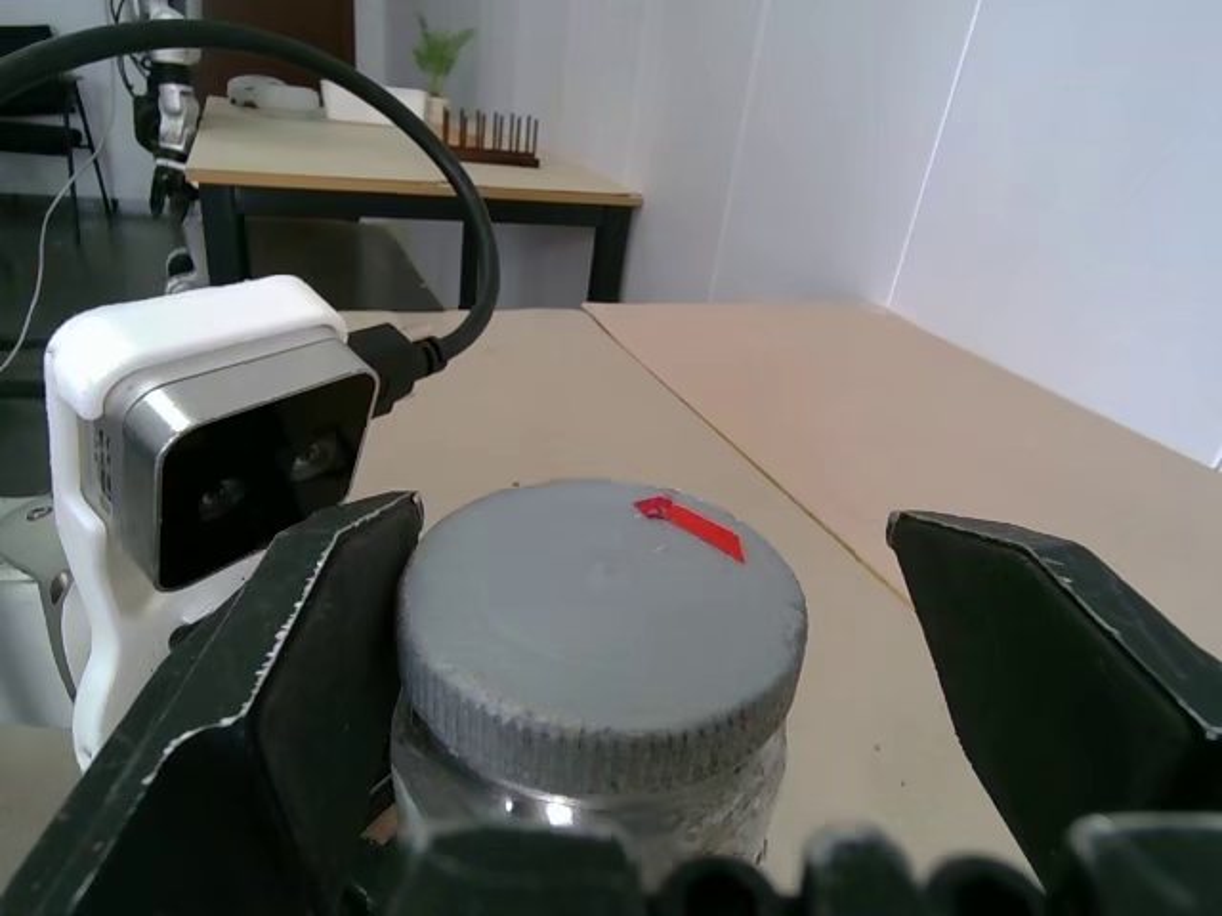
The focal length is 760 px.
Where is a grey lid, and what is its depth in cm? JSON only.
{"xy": [592, 653], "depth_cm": 7.2}
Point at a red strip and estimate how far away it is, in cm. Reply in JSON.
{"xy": [659, 506], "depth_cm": 9.5}
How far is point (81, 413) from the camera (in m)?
0.116
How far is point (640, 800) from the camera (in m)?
0.067
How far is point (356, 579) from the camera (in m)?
0.078
